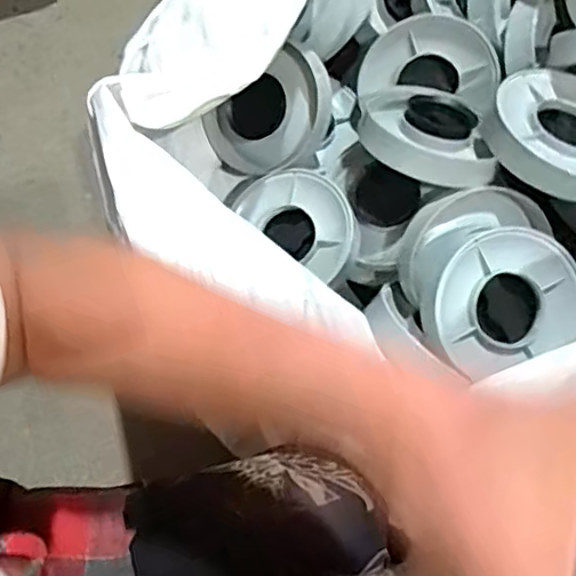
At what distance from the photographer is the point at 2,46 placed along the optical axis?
112.2 centimetres

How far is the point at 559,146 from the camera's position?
0.678 metres

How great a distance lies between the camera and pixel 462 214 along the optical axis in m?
0.705

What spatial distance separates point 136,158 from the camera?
1.766 feet

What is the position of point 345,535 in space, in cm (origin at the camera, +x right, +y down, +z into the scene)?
(2.9, 13.5, 36.8)

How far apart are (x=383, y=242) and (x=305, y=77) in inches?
8.03

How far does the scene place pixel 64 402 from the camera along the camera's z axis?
0.826 meters

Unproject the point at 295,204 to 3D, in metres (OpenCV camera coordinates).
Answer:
(0.004, -0.097, 0.752)

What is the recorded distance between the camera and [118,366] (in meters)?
0.266

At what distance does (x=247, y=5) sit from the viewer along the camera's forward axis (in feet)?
2.152

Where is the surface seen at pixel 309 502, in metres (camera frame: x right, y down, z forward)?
(0.009, 0.119, 0.372)

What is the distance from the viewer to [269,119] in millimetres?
768

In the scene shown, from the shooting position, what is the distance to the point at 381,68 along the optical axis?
0.785m
